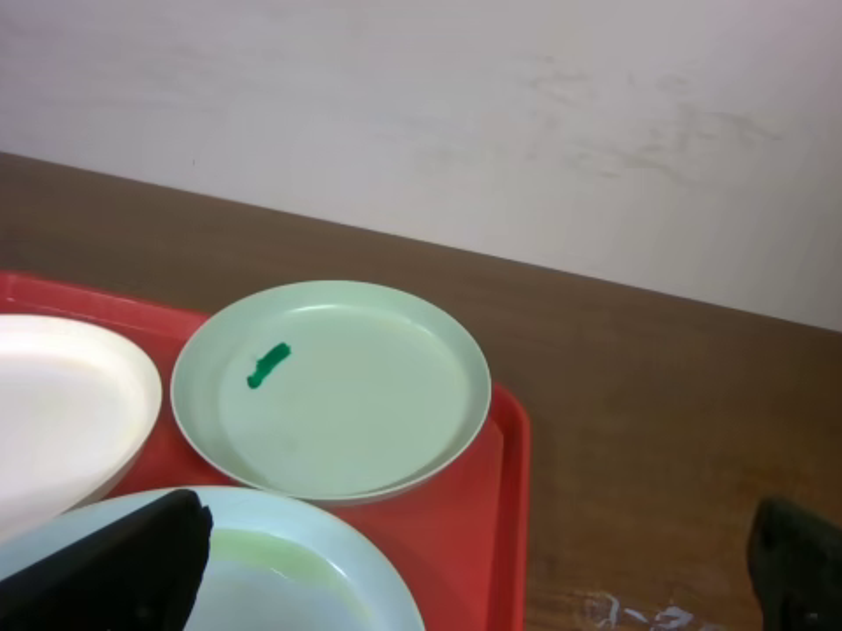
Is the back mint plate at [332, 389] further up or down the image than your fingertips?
The back mint plate at [332, 389] is further up in the image.
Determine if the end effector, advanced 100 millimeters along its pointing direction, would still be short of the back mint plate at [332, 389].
yes
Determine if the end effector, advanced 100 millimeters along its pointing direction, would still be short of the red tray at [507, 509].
yes
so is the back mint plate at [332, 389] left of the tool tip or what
yes
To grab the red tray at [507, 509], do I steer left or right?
The red tray at [507, 509] lies to the gripper's right.
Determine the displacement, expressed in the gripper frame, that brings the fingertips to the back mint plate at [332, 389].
The hand-frame displacement from the fingertips to the back mint plate at [332, 389] is 93 millimeters left, 124 millimeters down and 237 millimeters forward.
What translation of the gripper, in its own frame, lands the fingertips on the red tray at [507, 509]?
The TCP reaches the red tray at [507, 509] after a tool-frame translation of 16 millimeters right, 152 millimeters down and 164 millimeters forward.
